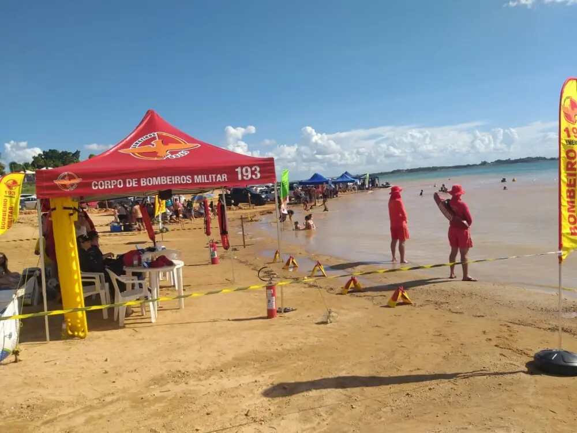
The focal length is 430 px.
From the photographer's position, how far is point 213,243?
12.3 metres

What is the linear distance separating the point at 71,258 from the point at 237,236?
13785 millimetres

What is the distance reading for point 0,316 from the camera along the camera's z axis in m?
4.93

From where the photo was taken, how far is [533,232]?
47.1 ft

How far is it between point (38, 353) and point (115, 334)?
0.96 m

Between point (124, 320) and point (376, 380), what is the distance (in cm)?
414

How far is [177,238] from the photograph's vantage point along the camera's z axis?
19.0 metres

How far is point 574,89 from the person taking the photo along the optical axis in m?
4.45

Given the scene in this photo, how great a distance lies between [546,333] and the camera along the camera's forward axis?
17.8ft

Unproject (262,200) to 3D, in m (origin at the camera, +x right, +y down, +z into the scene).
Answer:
(-2.50, -1.51, 40.75)

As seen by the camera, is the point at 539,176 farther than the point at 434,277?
Yes

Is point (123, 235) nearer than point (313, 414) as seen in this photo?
No

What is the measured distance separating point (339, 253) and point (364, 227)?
6.48 metres

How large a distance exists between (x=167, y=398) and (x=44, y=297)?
2.86m

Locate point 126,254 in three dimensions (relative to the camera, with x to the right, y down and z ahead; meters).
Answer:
(-2.67, 0.63, 7.06)

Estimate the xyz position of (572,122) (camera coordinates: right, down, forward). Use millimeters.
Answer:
(2910, -968, 4391)

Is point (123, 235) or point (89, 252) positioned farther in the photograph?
point (123, 235)

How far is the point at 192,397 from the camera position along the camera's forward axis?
4.12m

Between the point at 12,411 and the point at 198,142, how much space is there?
4598mm

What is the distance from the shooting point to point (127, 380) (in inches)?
180

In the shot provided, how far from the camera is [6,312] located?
17.0ft

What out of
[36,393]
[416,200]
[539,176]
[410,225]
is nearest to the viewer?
[36,393]

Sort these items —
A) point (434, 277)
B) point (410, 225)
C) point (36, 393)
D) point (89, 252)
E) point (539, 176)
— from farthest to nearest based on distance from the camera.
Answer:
point (539, 176)
point (410, 225)
point (434, 277)
point (89, 252)
point (36, 393)
